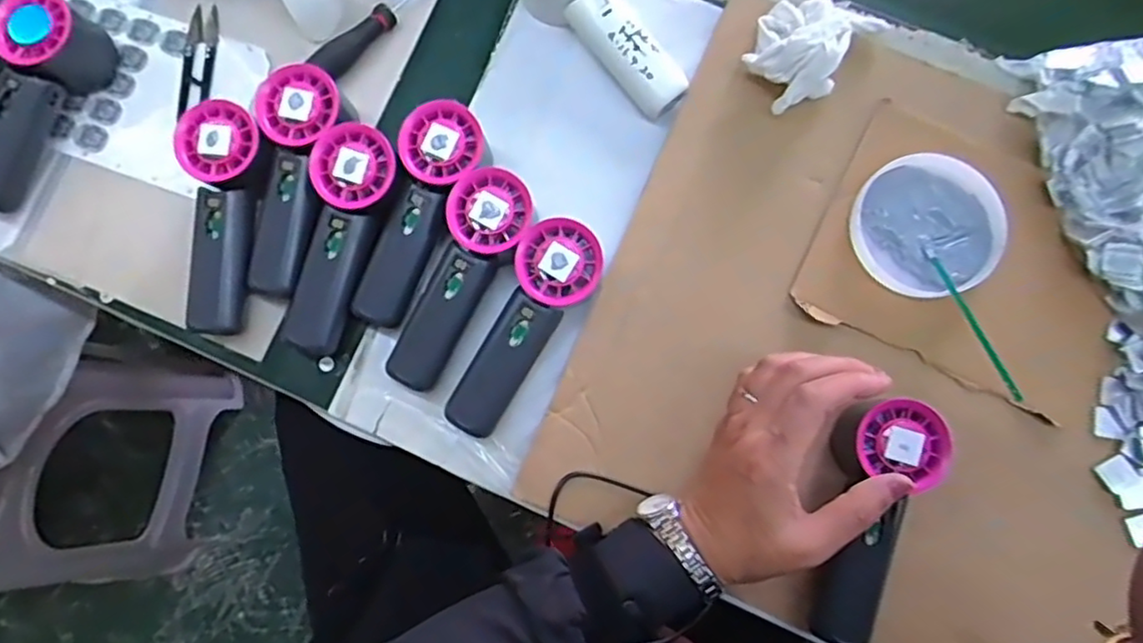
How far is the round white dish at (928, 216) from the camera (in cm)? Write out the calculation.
Edges: (848, 225), (1007, 225)
Actual size ≈ 11.2 cm
Apparent size = 1007 − 848 = 159 px
Focal length ≈ 660 px
Distance = focal length × actual size / apparent size = 660 × 11.2 / 159 = 46.5 cm
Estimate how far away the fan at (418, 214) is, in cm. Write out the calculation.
Edges: (466, 107), (352, 312)
Actual size ≈ 16.6 cm
Apparent size = √((466 − 352)² + (312 − 107)²) = 235 px
Distance = focal length × actual size / apparent size = 660 × 16.6 / 235 = 46.6 cm
